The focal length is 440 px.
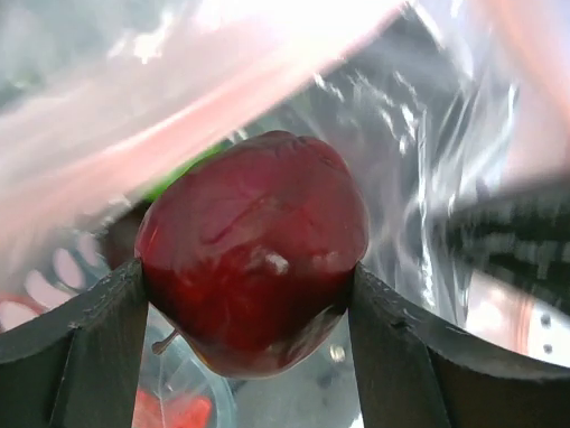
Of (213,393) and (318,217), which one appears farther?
(213,393)

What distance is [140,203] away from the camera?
1.294ft

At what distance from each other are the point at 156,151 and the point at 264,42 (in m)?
0.160

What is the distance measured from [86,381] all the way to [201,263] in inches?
1.78

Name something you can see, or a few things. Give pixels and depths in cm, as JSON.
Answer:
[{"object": "dark red fruit", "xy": [254, 249], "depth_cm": 12.0}]

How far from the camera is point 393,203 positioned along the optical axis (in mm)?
489

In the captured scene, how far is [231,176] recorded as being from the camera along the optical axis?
5.22 inches

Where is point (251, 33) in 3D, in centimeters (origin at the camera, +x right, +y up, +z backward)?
(-3.4, 18.3, -44.0)

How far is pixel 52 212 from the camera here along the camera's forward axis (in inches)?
14.50

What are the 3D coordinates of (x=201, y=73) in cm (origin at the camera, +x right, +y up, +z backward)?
(-8.2, 13.7, -42.0)

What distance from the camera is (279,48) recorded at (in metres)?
0.450

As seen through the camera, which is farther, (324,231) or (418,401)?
(324,231)

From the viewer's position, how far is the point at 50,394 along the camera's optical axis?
7.1 cm

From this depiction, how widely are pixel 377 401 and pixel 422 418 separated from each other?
0.096ft

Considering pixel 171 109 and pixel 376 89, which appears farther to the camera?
pixel 376 89

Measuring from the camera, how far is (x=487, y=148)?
536mm

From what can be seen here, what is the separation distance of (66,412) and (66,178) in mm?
341

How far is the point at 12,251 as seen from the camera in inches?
14.02
